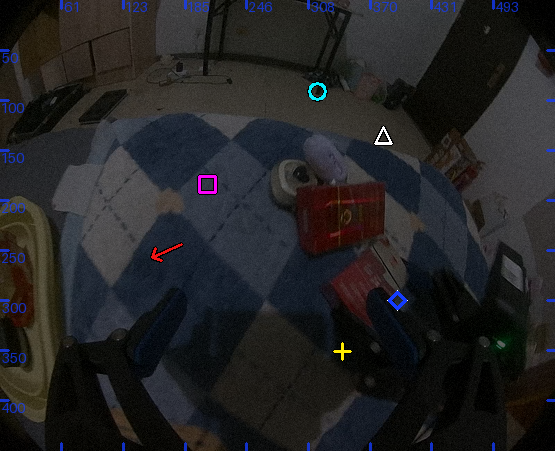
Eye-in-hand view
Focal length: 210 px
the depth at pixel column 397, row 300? roughly 18.6 cm
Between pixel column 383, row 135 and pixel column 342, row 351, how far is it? roughly 140.0 cm
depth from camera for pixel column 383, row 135 roughly 116.8 cm
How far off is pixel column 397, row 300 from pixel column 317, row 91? roughly 144.7 cm
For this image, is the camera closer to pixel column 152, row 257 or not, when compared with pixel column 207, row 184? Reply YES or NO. YES
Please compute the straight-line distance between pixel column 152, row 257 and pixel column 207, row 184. roughly 8.5 cm
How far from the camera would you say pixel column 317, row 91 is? roughly 121.5 cm
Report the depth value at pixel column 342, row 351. roughly 15.8 cm
